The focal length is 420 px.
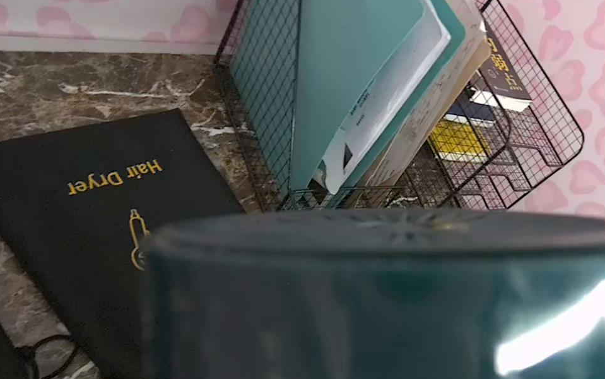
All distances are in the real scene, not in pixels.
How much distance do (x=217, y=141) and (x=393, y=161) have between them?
226 mm

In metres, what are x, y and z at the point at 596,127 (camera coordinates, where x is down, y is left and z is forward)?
(-0.105, -0.508, 0.655)

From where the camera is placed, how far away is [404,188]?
2.346ft

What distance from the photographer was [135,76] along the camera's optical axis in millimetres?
599

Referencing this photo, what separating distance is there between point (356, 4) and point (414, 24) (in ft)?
0.249

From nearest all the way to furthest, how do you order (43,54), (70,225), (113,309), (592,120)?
(113,309)
(70,225)
(43,54)
(592,120)

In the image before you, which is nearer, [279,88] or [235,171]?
[279,88]

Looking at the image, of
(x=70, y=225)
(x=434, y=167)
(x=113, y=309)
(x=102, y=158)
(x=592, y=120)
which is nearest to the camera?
(x=113, y=309)

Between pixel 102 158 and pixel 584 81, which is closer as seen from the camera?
pixel 102 158

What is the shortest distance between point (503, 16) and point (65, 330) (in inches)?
30.29

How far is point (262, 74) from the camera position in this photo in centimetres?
56.2

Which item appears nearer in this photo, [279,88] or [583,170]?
[279,88]

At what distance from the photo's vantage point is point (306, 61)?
1.582 ft

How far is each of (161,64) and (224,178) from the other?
16.7 cm

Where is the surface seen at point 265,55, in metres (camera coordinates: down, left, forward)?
(-0.144, 0.036, 0.548)

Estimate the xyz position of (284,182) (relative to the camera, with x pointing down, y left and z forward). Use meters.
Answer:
(-0.005, 0.018, 0.570)

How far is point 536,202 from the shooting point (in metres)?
0.753

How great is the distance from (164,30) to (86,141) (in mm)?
231

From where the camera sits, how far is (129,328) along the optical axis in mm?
420

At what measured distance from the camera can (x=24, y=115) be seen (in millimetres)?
508

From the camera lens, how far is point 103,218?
472 mm

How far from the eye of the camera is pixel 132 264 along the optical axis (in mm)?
460

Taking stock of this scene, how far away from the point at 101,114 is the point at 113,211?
12.1 cm
